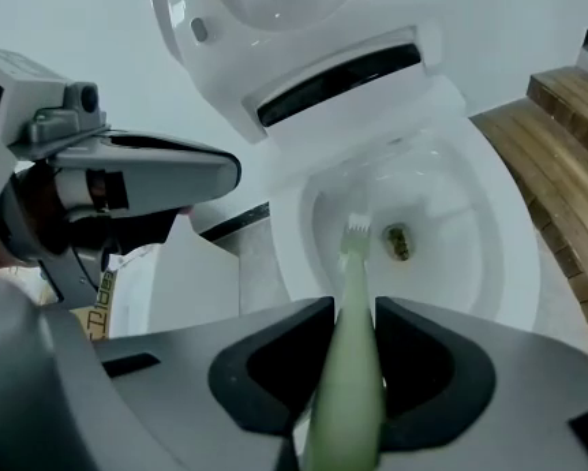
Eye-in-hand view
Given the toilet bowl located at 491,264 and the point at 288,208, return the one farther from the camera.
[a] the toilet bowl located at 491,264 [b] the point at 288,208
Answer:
b
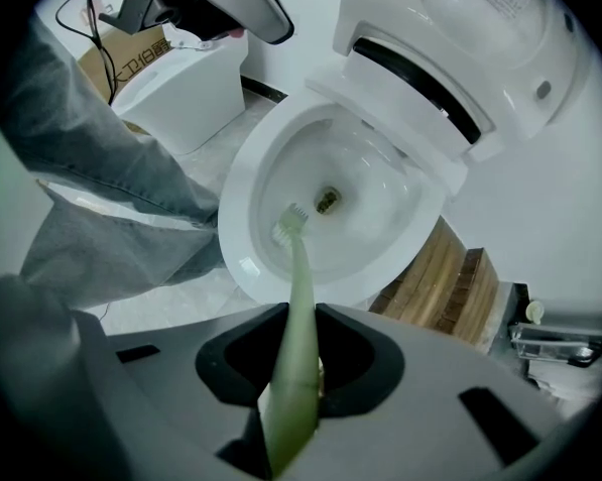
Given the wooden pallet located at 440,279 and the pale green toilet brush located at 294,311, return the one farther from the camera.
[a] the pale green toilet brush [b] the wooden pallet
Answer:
b
